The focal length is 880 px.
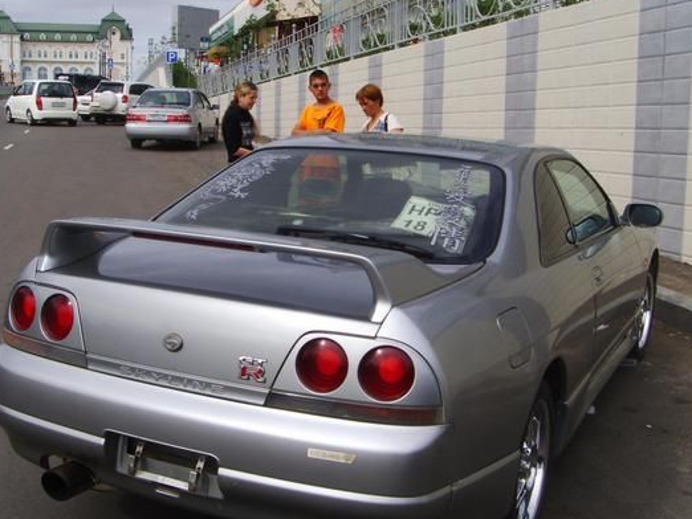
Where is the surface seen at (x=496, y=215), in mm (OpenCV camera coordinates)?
(596, -176, 3494)

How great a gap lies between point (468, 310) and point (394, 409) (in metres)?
0.47

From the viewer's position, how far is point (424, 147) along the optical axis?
13.1 feet

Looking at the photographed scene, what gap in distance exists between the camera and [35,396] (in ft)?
9.81

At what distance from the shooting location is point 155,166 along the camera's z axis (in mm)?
17744

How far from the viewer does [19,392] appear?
3.03m

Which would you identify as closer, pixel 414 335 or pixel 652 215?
pixel 414 335

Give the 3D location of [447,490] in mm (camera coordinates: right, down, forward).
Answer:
(303, 691, 2624)

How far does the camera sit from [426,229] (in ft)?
11.5

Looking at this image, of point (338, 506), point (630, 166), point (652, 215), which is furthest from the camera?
point (630, 166)

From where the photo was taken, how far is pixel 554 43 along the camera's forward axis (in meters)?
9.70

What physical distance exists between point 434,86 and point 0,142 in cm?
1400

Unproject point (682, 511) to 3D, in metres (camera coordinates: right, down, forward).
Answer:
(1.42, 1.07, 3.74)

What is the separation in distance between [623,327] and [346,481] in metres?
2.67

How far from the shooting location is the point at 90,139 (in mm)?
24542

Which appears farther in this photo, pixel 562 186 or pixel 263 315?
pixel 562 186

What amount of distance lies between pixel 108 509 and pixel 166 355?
1.05 metres

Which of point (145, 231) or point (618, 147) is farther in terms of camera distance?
point (618, 147)

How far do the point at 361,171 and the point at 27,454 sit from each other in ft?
5.91

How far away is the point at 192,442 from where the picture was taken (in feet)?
8.82

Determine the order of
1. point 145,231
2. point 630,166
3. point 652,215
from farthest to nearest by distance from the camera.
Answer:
point 630,166 → point 652,215 → point 145,231

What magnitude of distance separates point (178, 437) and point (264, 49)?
1009 inches

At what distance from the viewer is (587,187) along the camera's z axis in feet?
15.5
